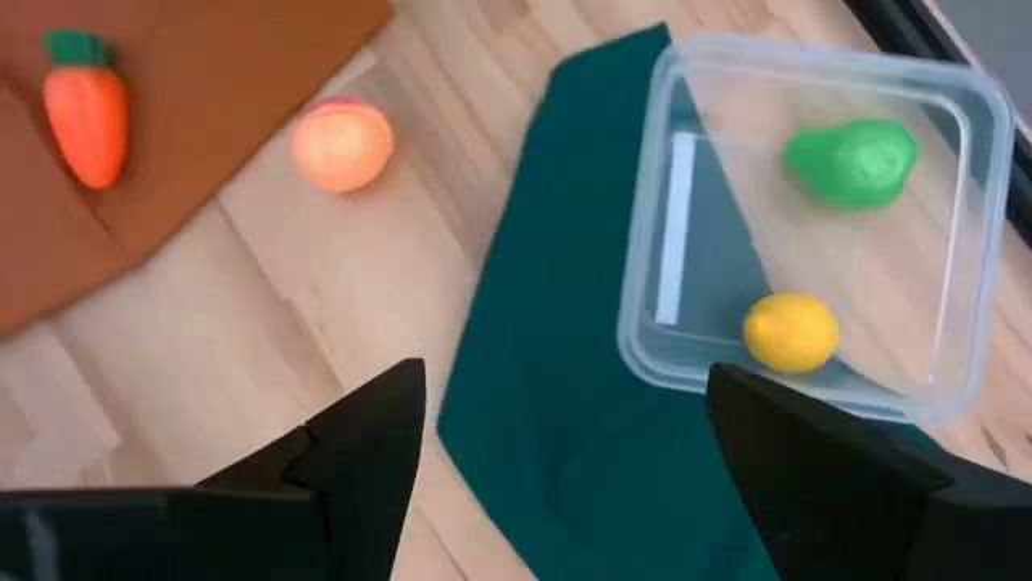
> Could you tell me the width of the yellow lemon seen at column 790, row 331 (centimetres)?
~4.6 centimetres
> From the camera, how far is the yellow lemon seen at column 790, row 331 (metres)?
~0.267 metres
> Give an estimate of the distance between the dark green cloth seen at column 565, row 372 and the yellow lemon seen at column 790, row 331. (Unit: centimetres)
~12.2 centimetres
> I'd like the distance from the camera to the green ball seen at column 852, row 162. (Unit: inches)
~10.5 inches
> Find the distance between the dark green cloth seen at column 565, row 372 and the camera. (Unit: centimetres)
~31.0 centimetres
